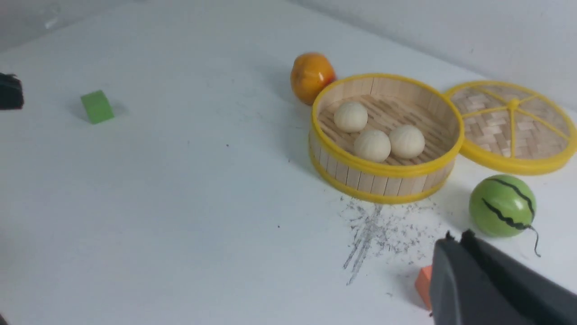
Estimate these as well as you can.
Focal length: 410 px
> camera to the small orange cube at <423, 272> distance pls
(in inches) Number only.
17.8
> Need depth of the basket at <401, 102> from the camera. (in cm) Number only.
68.5
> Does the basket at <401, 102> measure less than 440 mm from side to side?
yes
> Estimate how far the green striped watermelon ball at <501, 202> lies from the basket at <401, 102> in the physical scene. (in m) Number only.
0.258
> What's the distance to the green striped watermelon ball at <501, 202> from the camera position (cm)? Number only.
48.7
